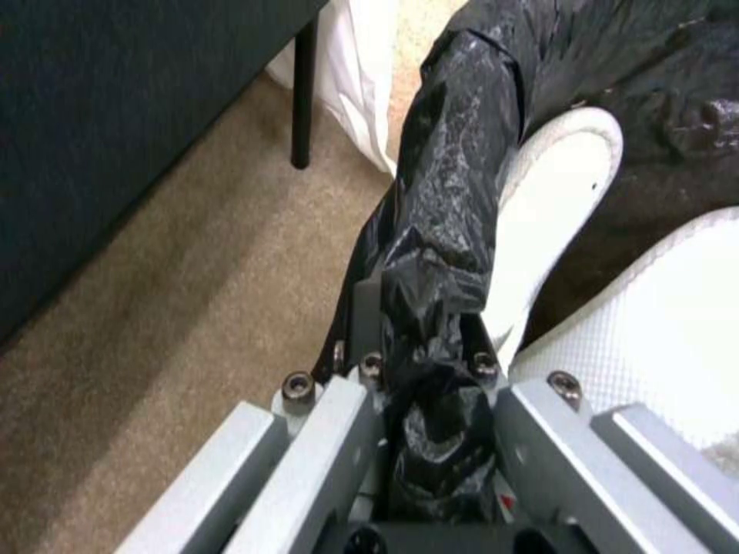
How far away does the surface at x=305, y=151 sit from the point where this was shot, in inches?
19.6 inches
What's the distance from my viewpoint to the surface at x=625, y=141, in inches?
6.9 inches
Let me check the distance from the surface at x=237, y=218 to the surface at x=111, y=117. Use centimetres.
27.2 centimetres
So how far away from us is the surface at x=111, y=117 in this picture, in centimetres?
19.2 centimetres
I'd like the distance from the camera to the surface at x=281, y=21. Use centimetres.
30.3 centimetres
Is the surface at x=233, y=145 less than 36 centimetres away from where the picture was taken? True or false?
false
